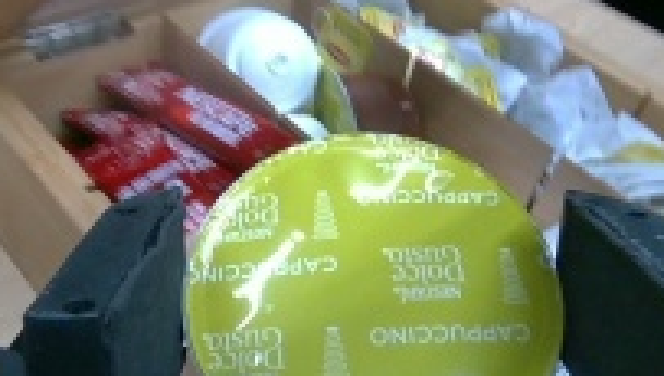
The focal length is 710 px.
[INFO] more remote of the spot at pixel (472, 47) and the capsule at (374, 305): spot at pixel (472, 47)
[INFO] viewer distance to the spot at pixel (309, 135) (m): 0.256
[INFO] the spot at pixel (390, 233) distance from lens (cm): 9.3
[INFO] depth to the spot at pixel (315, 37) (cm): 31.2
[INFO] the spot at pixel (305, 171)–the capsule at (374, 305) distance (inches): 0.8
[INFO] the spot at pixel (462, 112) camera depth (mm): 271
